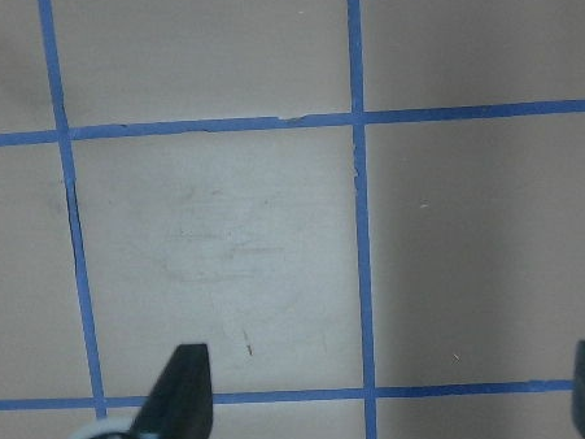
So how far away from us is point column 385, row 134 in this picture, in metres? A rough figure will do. About 0.48 metres
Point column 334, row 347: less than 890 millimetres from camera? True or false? True
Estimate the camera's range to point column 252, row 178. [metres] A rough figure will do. About 0.50 metres
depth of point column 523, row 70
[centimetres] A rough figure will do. About 45 centimetres
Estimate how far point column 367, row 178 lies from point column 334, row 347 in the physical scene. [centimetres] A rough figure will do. About 15 centimetres
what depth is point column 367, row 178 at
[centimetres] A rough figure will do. About 49 centimetres
